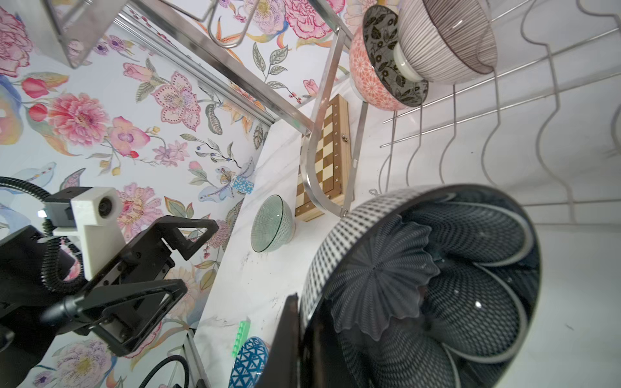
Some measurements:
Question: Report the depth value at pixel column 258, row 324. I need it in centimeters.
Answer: 42.6 cm

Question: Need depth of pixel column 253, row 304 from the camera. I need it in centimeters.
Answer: 46.7 cm

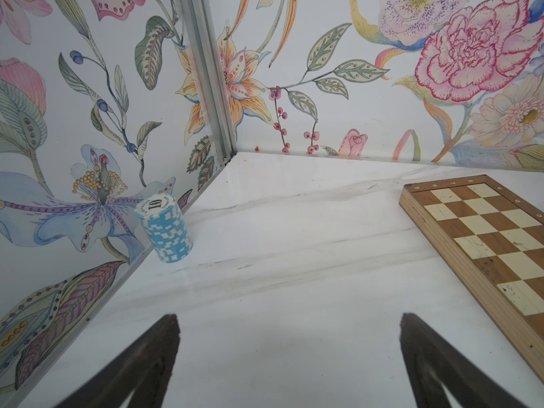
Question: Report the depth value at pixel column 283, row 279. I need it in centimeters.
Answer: 24.5 cm

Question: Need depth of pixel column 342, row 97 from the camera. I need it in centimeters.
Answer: 41.7 cm

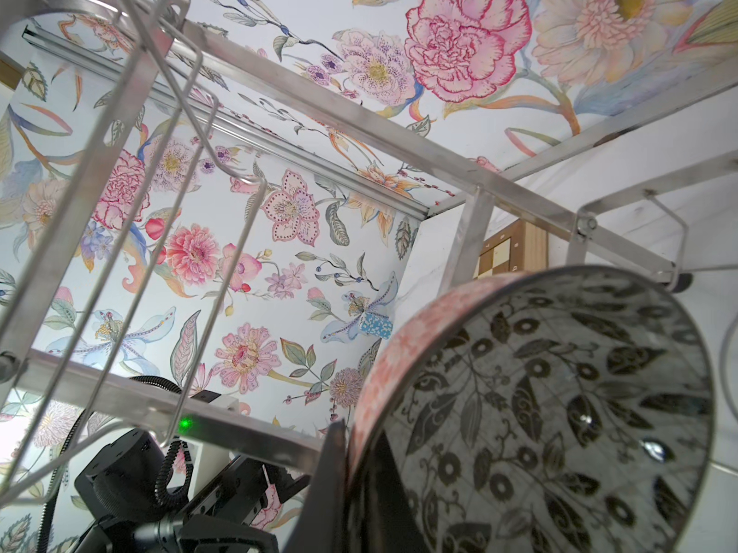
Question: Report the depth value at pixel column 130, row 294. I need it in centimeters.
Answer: 67.0 cm

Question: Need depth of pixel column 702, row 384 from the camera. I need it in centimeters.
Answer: 9.9 cm

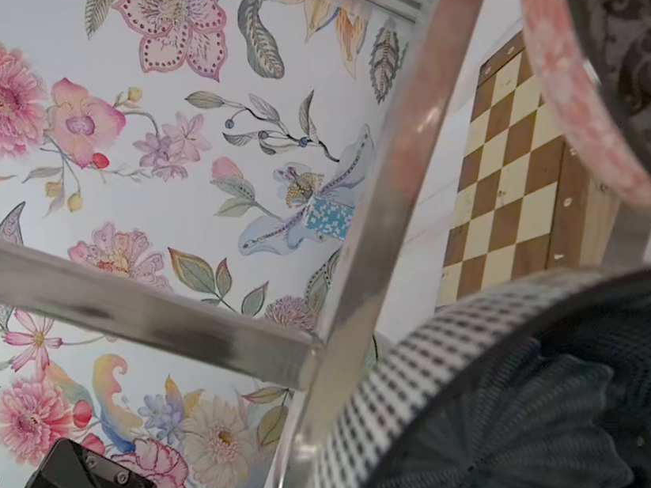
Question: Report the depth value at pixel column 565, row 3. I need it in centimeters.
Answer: 8.2 cm

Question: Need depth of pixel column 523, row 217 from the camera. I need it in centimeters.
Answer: 28.9 cm

